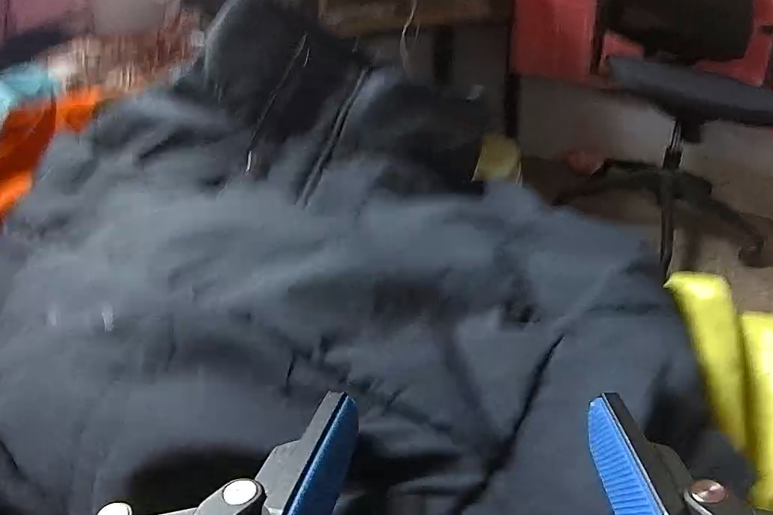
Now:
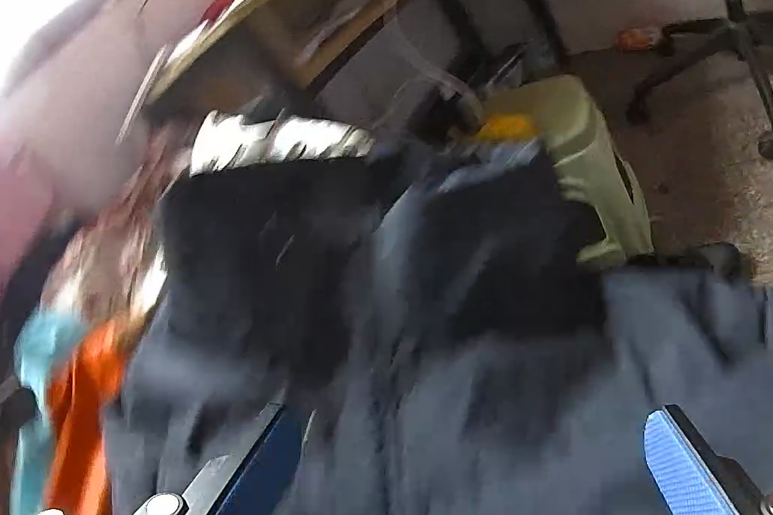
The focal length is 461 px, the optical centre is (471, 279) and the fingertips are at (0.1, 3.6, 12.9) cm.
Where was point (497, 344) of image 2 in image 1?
[405, 167]
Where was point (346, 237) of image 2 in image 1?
[343, 74]
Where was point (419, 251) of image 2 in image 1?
[384, 101]
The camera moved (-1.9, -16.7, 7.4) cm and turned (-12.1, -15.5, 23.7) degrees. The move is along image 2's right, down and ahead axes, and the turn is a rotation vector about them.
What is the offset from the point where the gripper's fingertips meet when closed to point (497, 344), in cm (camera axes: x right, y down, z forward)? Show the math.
In image 1: (405, 167)
Lens distortion: small
With the camera's turn undone = (405, 167) rotated by (12.1, 15.5, -23.7) degrees = (464, 75)
Shift in y = 75 - 344 = -269 px
Pixels from centre = 75 - 279 = -204 px
Depth = (focal length * move down - pixels from centre * move ahead) / shift = (461 * (-16.7) - (-204) * 7.4) / (-269) = (-7698.7 - (-1509.6)) / (-269) = -6189.1 / (-269) = 23.0 cm
Right of the camera = (x - centre x) * depth / focal length = (497 - 471) * 23.0 / 461 = 1.3 cm
Down from the camera = (y - centre y) * depth / focal length = (344 - 279) * 23.0 / 461 = 3.2 cm
From the fingertips = (right, down, depth) - fingertips = (1.3, 3.2, 23.0) - (0.1, 3.6, 12.9) = (1.2, -0.4, 10.1) cm
If I closed now, would that point be between the fingertips? no
